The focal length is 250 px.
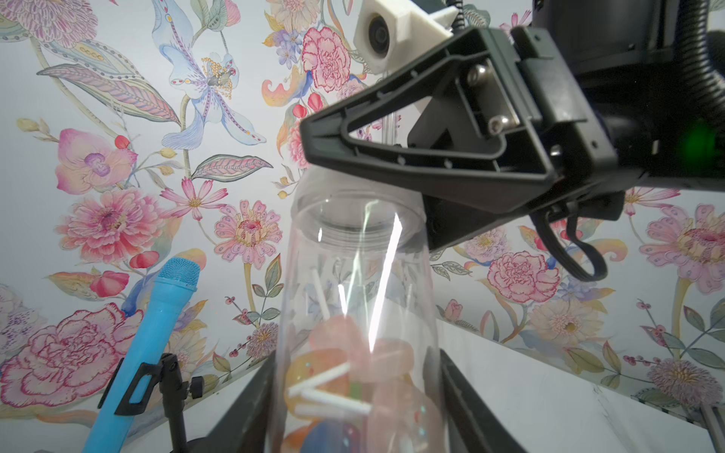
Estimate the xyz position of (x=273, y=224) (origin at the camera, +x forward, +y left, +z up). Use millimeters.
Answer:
(607, 204, -8)

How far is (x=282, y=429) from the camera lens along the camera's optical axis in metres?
0.065

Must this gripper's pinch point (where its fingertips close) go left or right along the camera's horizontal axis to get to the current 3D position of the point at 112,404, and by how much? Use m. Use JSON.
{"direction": "left", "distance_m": 0.257}

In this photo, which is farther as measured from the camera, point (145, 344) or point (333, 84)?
point (333, 84)

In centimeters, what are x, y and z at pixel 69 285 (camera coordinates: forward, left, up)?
(37.4, 42.8, -8.9)

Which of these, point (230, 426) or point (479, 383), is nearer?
point (230, 426)

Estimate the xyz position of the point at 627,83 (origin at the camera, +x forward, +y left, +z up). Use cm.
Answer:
(12.9, -13.7, 6.5)

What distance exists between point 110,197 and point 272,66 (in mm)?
389

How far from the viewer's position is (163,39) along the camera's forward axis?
0.426 m

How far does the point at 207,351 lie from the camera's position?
0.525 meters

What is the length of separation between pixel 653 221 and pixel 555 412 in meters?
0.395

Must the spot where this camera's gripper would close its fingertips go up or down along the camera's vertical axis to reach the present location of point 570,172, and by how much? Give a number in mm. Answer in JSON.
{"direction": "up", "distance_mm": 66}

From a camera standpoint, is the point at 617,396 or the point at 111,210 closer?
the point at 111,210

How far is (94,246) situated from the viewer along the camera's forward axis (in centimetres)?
38.9

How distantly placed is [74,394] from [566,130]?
0.653m

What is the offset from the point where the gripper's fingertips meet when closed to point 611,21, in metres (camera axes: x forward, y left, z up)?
(0.026, -0.121, 0.140)

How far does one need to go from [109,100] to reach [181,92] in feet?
0.331

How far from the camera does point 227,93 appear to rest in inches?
19.98

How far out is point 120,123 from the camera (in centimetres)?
39.7

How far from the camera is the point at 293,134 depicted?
62.5 centimetres

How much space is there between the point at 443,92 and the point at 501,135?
29 mm

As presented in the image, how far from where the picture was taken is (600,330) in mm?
571

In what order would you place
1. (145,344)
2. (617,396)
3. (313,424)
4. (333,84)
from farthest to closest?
(333,84)
(617,396)
(145,344)
(313,424)

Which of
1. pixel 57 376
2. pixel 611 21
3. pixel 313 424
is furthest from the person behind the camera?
pixel 57 376

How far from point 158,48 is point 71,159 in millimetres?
210

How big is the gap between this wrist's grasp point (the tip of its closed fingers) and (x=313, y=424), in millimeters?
36

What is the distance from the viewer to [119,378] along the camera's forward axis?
10.83 inches
